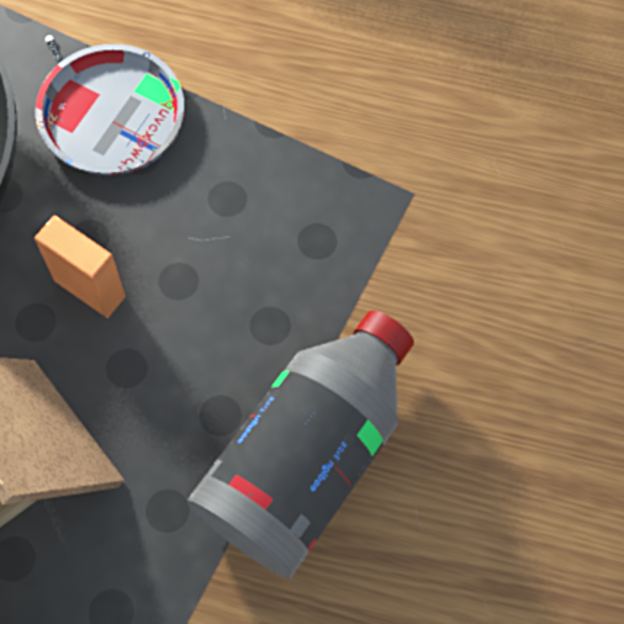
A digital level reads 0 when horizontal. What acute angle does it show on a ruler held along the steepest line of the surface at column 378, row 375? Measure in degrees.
~43°.
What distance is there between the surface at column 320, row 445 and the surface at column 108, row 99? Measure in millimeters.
~266 mm.
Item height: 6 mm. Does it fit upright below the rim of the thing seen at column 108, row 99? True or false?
True.
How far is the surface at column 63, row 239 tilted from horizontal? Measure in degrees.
~0°.
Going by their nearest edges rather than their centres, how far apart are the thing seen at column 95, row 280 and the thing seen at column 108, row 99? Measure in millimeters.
~51 mm.
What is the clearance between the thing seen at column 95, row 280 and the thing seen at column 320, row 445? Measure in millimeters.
~105 mm.
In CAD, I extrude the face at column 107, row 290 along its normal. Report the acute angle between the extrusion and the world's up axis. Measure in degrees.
~90°.
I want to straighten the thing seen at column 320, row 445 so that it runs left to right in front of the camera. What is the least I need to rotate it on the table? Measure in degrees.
~55°.
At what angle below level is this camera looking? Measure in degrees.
~69°.
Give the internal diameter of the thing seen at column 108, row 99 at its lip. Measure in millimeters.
~80 mm.
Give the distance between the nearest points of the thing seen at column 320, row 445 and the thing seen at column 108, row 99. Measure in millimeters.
~152 mm.
